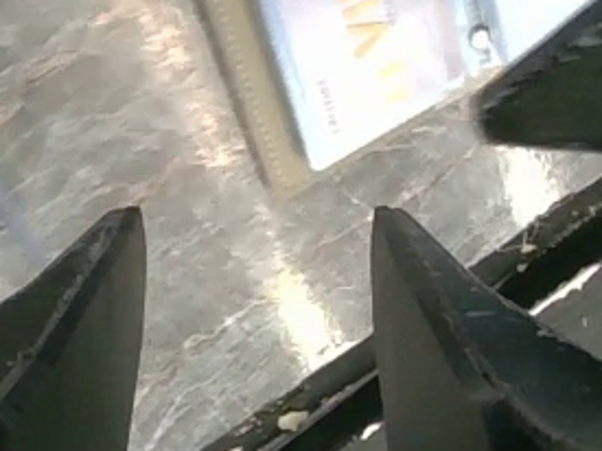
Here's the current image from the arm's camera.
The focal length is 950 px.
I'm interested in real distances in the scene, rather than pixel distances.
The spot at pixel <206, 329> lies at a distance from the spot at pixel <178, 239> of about 33 millimeters.
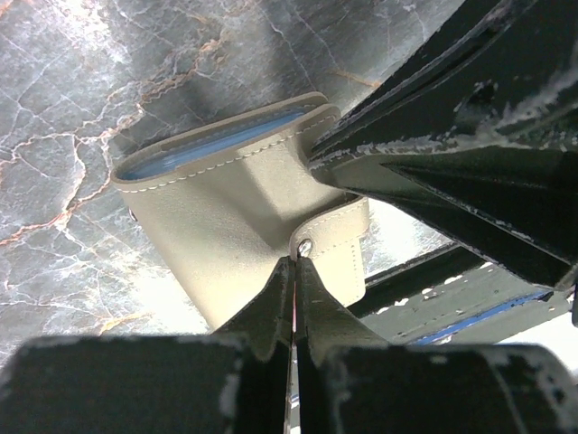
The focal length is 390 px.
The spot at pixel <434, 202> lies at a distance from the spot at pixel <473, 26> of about 52 millimeters.
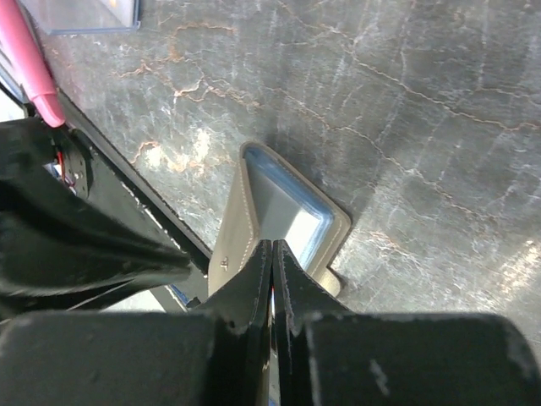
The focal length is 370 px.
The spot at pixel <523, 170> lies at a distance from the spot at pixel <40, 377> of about 153 millimeters.
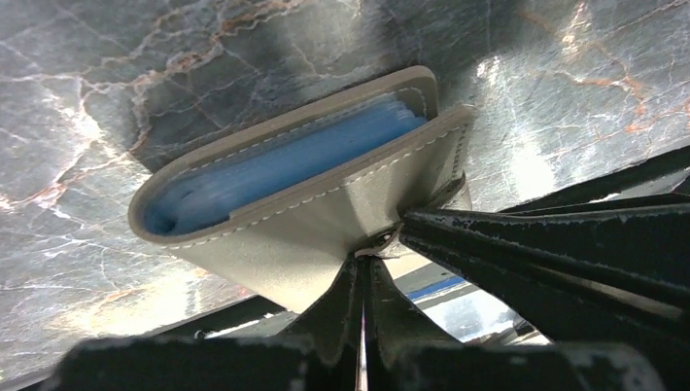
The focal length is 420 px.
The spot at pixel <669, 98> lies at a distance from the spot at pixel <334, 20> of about 135 millimeters.
